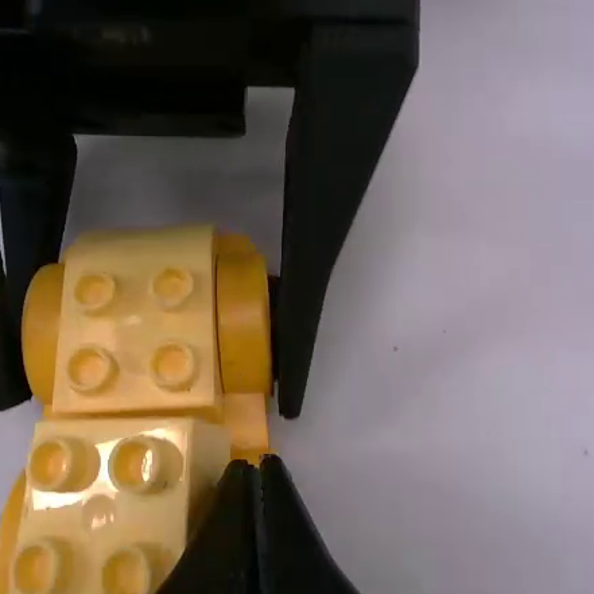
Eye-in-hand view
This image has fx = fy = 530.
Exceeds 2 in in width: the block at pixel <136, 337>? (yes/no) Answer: no
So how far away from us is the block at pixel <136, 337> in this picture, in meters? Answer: about 0.104 m
